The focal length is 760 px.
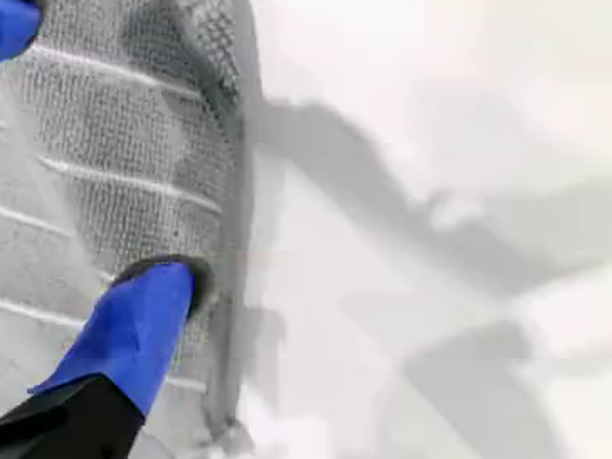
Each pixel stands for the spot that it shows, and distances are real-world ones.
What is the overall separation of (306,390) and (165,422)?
42 millimetres

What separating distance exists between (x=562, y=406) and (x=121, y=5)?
4.97 inches

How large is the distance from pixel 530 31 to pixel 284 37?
0.048 meters

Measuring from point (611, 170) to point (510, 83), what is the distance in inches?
0.98

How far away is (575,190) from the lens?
0.152 m

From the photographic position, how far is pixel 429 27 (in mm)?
149

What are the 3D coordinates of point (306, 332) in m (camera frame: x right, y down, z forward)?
(0.000, 0.024, 0.183)

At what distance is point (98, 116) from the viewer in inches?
6.54

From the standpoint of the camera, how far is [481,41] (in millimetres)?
147

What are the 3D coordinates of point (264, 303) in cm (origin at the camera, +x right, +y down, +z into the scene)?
(-1.0, 1.8, 18.4)

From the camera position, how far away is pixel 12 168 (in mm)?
181

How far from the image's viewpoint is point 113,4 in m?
0.155

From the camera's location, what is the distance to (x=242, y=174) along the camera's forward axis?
171 mm

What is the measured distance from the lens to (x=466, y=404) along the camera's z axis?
0.177 metres

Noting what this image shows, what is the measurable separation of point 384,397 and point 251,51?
0.086 meters

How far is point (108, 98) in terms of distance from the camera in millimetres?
164

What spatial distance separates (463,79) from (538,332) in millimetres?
56

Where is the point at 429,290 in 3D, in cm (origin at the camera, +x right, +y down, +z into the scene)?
(2.7, 1.3, 16.9)
